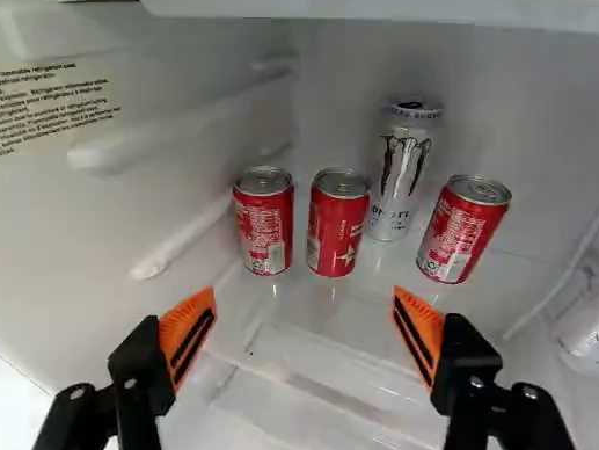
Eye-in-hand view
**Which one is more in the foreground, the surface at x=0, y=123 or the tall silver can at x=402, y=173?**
surface at x=0, y=123

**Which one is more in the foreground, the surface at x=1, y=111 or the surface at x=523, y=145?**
surface at x=1, y=111

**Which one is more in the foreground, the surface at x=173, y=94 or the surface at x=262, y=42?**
surface at x=173, y=94

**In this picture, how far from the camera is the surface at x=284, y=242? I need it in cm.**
28.2

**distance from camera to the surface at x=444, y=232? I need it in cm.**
26.7

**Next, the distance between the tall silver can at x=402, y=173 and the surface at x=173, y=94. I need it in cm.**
22.0

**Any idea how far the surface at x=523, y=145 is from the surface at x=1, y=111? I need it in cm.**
40.6

